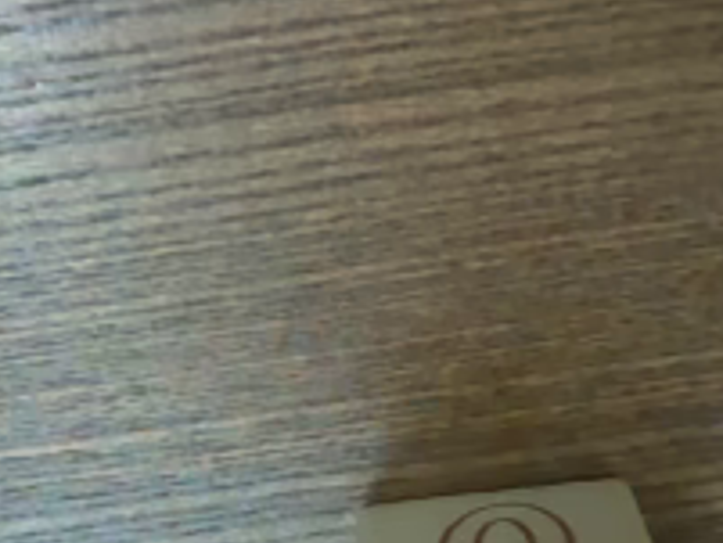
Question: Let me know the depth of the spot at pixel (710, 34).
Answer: Maybe 4.7 inches.

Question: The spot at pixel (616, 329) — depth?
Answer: Estimated at 5.0 inches.

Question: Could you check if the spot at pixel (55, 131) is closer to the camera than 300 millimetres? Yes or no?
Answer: yes

